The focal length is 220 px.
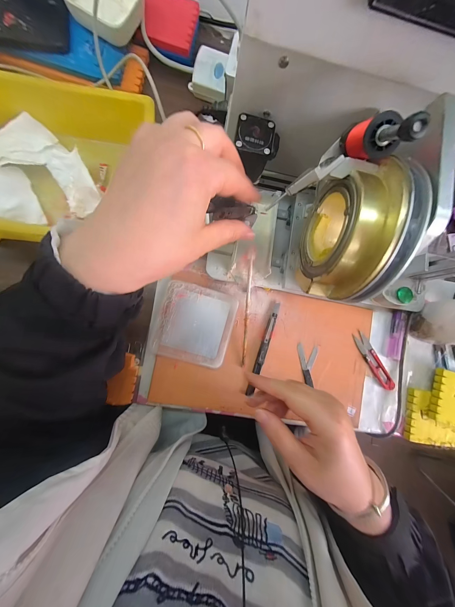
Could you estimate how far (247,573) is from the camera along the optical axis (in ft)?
0.589

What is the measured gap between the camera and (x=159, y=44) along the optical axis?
1.060ft

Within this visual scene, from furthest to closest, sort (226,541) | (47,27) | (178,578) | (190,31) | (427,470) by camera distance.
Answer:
(427,470), (190,31), (47,27), (226,541), (178,578)

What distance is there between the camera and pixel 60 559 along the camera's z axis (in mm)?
139

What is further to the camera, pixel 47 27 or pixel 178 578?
pixel 47 27

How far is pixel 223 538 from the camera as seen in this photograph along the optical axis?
7.70 inches

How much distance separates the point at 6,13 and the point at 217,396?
22.21 inches

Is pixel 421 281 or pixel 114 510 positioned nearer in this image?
pixel 114 510

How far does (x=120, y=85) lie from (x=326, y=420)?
1.623 ft

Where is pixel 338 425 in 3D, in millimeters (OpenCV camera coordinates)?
(94, 103, 189)

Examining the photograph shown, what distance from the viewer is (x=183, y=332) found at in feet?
1.055

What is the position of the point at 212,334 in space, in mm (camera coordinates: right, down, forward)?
(-22, 46, 328)

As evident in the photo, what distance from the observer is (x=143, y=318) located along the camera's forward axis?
0.319 metres

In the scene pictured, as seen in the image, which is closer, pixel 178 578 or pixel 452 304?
pixel 178 578

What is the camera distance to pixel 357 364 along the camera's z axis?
14.02 inches

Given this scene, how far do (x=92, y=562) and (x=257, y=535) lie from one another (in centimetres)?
13.4

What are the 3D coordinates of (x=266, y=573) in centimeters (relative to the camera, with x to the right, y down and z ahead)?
(3.1, 21.7, 18.0)

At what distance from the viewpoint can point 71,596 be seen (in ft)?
0.421

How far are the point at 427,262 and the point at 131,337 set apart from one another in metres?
0.427

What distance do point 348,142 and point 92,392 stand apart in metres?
0.316

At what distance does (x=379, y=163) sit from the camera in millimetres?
175

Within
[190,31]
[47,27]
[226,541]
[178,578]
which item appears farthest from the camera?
[190,31]

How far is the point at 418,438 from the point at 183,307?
41.8cm
